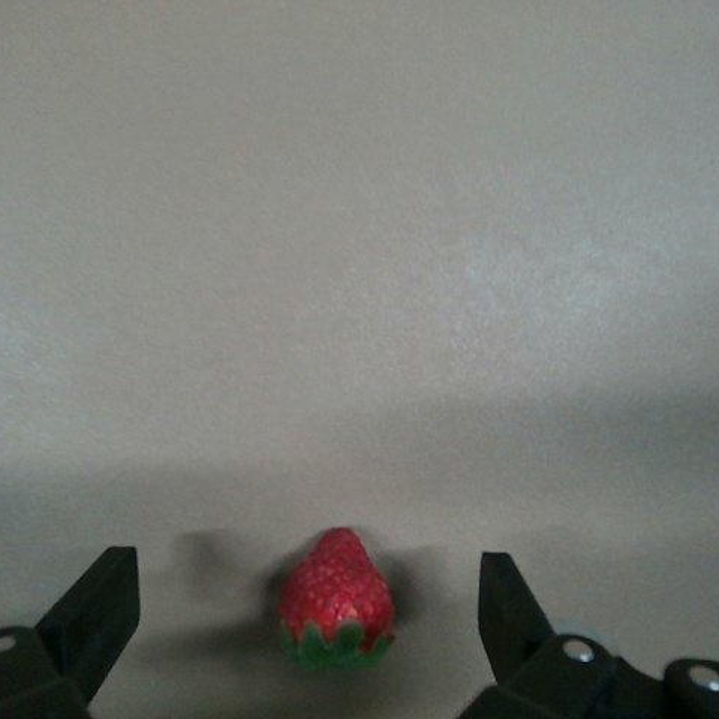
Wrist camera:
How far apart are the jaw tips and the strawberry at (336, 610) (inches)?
1.0
